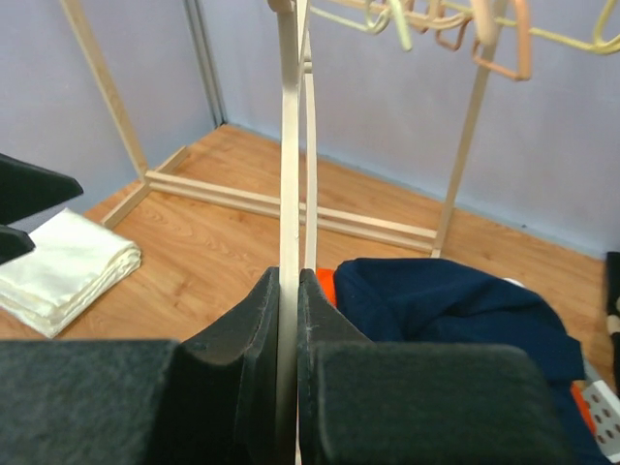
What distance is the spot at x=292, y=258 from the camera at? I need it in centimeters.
Seen from the camera, the spot at x=292, y=258 lies at a depth of 12.9 cm.

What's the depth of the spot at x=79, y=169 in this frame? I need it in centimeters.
From the lens, the spot at x=79, y=169 is about 77.4 cm away.

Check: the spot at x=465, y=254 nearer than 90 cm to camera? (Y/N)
Y.

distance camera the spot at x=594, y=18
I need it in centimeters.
The range from the camera to the spot at x=594, y=18 is 46.6 cm.

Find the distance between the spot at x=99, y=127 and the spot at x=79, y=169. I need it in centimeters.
A straight line from the spot at x=99, y=127 to the spot at x=79, y=169 would be 9.5 cm long.

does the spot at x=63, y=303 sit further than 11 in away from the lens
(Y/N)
Y.

